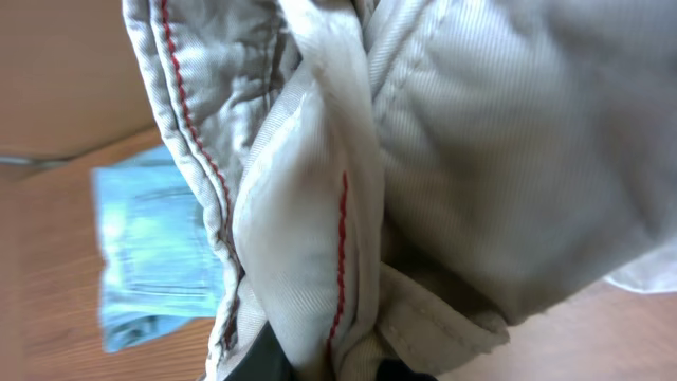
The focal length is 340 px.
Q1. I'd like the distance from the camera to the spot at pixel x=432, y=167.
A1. approx. 149 mm

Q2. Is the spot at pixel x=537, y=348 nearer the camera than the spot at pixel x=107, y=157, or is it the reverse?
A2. the spot at pixel x=537, y=348

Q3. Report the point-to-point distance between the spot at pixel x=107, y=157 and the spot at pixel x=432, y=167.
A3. approx. 547 mm

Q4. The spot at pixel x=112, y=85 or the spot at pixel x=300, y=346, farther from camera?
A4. the spot at pixel x=112, y=85

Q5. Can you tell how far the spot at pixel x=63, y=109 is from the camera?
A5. approx. 401 mm

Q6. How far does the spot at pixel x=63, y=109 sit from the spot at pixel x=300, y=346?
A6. approx. 479 mm

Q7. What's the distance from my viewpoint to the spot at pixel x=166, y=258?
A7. approx. 413 mm

